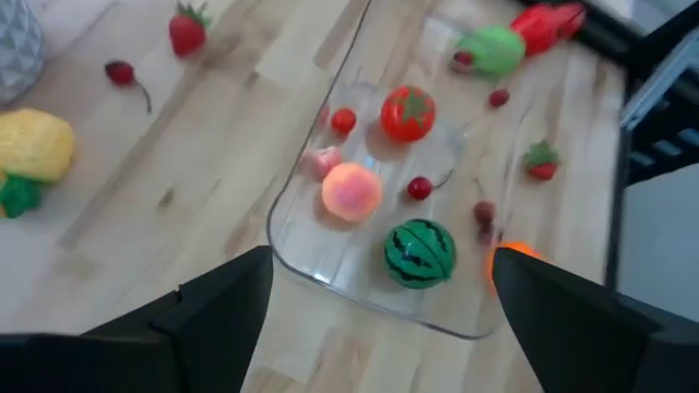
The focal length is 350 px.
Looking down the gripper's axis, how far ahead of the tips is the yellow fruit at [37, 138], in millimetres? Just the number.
150
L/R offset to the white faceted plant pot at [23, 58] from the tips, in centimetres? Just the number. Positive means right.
-27
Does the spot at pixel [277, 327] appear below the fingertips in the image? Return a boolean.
true
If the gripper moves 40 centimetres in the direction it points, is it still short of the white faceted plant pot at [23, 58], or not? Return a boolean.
false
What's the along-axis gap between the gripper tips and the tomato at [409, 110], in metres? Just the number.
0.25
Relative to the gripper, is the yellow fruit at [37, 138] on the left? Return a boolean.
true
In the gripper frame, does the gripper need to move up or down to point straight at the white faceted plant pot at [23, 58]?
up
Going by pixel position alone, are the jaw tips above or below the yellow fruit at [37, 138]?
below
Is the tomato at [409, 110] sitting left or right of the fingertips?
right
